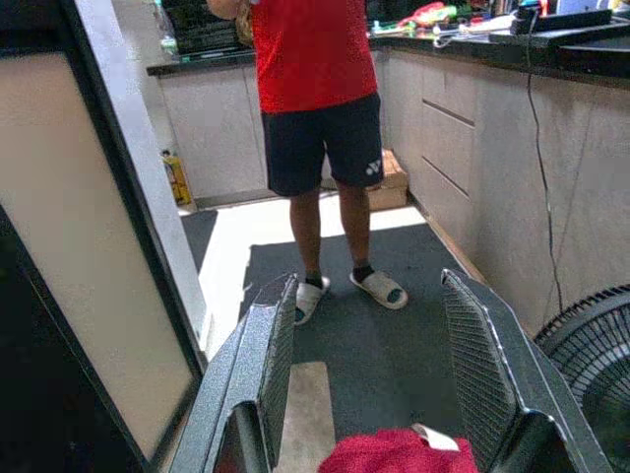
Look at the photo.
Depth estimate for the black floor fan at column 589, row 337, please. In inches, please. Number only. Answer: 19.9
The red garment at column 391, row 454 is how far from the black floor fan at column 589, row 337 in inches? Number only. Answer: 13.6
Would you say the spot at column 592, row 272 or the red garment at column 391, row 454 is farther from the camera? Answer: spot at column 592, row 272
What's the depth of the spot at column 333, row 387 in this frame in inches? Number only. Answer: 45.1
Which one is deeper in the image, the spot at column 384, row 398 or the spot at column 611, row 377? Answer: spot at column 384, row 398
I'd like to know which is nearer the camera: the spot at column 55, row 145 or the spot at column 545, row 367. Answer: spot at column 545, row 367
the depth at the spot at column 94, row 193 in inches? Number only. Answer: 32.1
